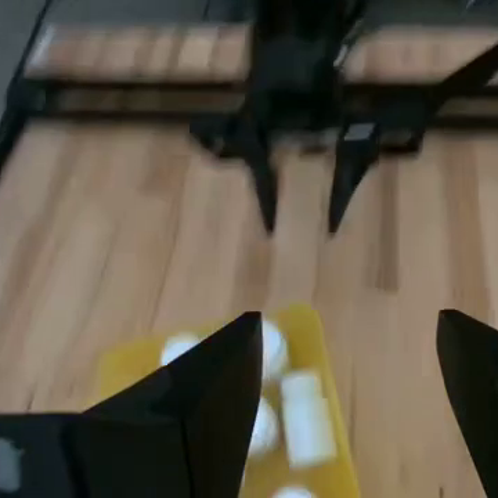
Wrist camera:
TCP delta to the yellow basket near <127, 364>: left 16.7 centimeters, down 15.8 centimeters, forward 22.1 centimeters
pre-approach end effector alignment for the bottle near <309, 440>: left 1.5 centimeters, down 20.4 centimeters
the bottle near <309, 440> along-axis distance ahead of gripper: 18.5 centimeters
